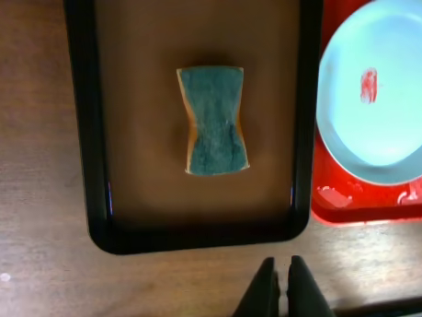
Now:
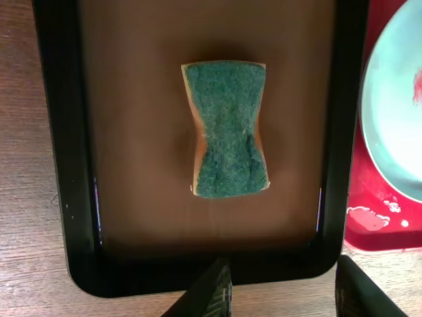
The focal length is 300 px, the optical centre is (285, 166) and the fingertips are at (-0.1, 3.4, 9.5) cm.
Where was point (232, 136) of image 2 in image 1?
[217, 125]
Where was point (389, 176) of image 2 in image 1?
[342, 160]
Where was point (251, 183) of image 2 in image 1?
[233, 164]
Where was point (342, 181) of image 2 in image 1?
[307, 163]
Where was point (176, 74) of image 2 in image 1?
[172, 76]
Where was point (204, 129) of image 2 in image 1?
[195, 120]
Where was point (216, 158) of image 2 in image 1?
[205, 143]
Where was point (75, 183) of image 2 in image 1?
[93, 164]
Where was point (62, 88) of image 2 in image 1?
[85, 88]
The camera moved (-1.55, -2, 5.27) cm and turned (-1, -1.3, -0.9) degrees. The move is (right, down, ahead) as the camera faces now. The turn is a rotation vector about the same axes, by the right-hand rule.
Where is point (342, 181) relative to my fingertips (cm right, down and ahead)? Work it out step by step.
Same point in image 1: (307, 163)
Lens distortion: small
Without the rotation = (307, 163) rotated by (1, 1.3, 0.9) degrees = (314, 158)
Parallax in x = 314 - 342 = -28 px
Pixels from centre = 314 - 285 = 29 px
Depth = (focal length × move right - pixels from centre × move ahead) / parallax = (300 × (-1.55) - 29 × 5.27) / (-28) = (-465 - 152.83) / (-28) = -617.83 / (-28) = 22.1 cm
Right of the camera = (x - centre x) × depth / focal length = (342 - 285) × 22.1 / 300 = 4.2 cm
Down from the camera = (y - centre y) × depth / focal length = (181 - 166) × 22.1 / 300 = 1.1 cm
Offset = (right, down, depth) - fingertips = (4.2, 1.1, 22.1) - (-0.1, 3.4, 9.5) = (4.3, -2.3, 12.6) cm
Between the fingers? no
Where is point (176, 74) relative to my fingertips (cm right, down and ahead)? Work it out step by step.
Same point in image 1: (172, 76)
Lens distortion: small
Without the rotation = (172, 76) rotated by (1, 1.3, 0.9) degrees = (181, 69)
Parallax in x = 181 - 176 = 5 px, too small to triangulate
Depth ≈ 20.8 cm
Right of the camera ≈ -7.7 cm
Down from the camera ≈ -6.5 cm
Offset = (right, down, depth) - fingertips = (-7.7, -6.5, 20.8) - (-0.1, 3.4, 9.5) = (-7.6, -9.9, 11.3) cm
Between the fingers? no
